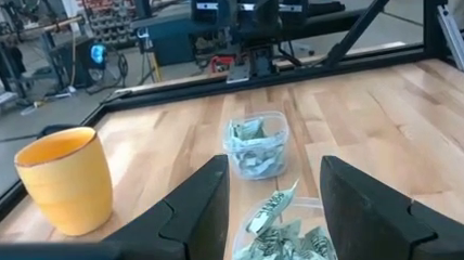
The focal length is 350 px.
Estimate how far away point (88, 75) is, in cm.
325.6
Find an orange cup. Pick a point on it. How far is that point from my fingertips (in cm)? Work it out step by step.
Where the fingertips would meet: at (276, 170), depth ~ 11.0 cm
Orange cup: at (61, 165), depth ~ 31.4 cm
Ahead = object depth - fingertip depth = 31.4 - 11.0 = 20.4 cm
Right of the fingertips ~ -17.4 cm
Down from the fingertips ~ 3.1 cm
Distance = sqrt(ahead**2 + right**2 + down**2) = sqrt(20.4**2 + (-17.4)**2 + 3.1**2) = 27.0 cm
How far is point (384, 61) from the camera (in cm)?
52.7
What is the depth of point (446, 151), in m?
0.34
